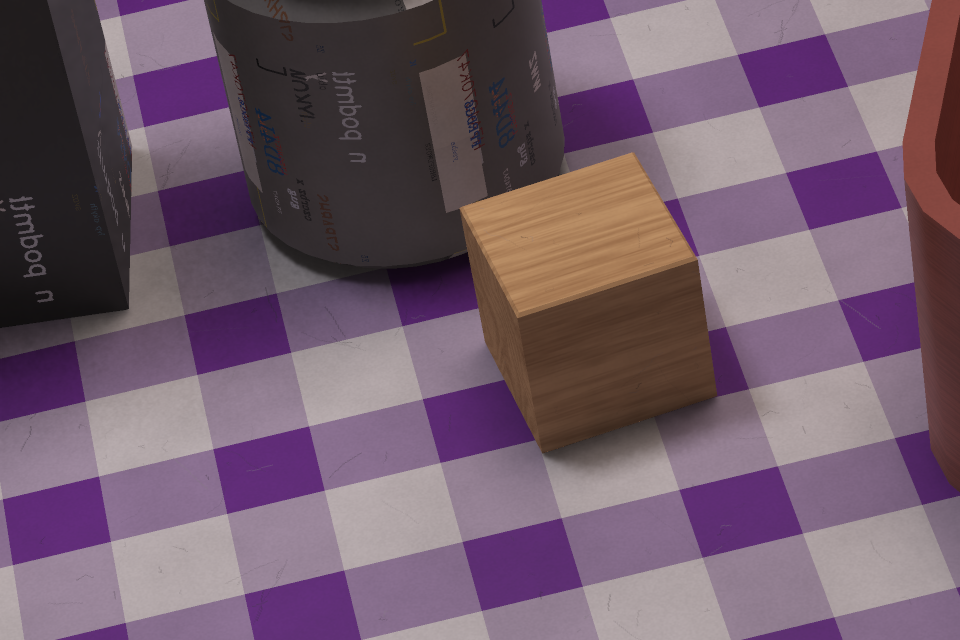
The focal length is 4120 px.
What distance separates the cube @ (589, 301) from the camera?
I'd say 37.6 inches.
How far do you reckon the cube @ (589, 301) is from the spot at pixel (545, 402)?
Around 1.2 inches, point to point.
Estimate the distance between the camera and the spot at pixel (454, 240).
That's 40.5 inches.
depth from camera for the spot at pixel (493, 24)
Maybe 39.3 inches.
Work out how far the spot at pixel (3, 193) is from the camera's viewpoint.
About 39.9 inches.
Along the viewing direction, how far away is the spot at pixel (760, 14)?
Maybe 43.2 inches.
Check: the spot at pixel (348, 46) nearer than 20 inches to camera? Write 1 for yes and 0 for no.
0
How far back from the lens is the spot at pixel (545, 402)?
Roughly 38.1 inches.
